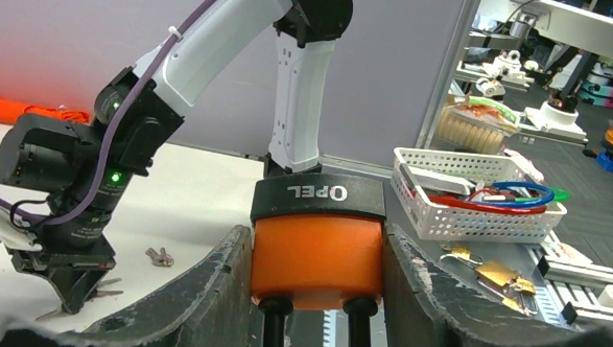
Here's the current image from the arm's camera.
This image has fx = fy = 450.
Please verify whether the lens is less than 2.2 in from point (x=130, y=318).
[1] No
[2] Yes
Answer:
[1]
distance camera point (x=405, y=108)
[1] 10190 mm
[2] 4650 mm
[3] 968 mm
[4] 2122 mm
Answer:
[3]
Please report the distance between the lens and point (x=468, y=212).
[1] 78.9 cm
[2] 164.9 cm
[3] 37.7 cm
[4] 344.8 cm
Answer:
[1]
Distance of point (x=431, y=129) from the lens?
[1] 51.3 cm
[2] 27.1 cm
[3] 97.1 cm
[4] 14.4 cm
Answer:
[3]
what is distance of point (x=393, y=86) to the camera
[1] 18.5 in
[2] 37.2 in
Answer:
[2]
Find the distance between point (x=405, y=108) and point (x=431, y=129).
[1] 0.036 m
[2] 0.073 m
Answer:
[2]
